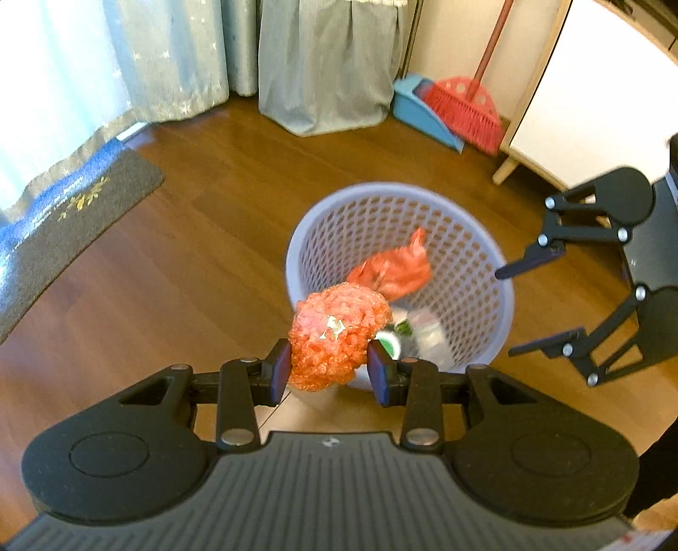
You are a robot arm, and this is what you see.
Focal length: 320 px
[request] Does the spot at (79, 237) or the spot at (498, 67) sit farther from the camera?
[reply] the spot at (498, 67)
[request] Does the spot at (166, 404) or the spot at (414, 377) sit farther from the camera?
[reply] the spot at (414, 377)
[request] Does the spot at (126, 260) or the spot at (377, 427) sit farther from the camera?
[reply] the spot at (126, 260)
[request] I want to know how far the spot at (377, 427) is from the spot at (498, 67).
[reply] 97.4 cm
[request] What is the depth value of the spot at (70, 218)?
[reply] 55.3 cm
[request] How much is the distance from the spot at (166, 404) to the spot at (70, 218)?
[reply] 80.4 cm
